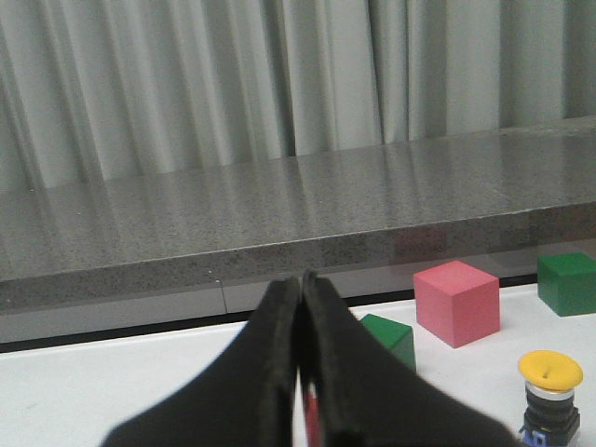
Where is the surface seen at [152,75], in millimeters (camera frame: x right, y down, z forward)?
(-347, -301, 1089)

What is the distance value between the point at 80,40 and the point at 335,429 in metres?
1.21

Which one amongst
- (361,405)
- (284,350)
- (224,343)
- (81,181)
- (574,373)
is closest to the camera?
(361,405)

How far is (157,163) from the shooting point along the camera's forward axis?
1.17 meters

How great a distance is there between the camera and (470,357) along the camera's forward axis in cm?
44.4

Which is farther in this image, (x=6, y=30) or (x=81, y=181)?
(x=81, y=181)

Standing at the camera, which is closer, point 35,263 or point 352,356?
point 352,356

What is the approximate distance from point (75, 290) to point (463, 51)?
3.311ft

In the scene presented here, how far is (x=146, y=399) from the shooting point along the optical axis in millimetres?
449

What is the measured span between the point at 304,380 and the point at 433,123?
1.15m

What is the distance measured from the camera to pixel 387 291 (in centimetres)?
56.4

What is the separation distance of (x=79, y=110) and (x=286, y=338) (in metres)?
1.22

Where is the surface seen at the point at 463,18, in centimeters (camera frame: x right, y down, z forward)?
(39.6, -44.5, 110.9)

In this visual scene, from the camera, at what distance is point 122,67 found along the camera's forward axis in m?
1.13

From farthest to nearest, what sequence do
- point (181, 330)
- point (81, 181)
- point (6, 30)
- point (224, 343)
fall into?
point (81, 181), point (6, 30), point (181, 330), point (224, 343)

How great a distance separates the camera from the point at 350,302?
1.861 ft

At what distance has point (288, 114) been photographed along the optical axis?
1155mm

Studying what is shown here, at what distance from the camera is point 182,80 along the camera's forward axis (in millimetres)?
1142

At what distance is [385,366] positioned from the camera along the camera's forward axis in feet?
0.25

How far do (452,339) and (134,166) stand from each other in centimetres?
97.6

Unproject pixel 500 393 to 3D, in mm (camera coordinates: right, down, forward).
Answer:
(172, 163, 393)

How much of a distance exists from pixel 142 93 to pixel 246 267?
2.436ft

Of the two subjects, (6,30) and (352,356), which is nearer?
(352,356)
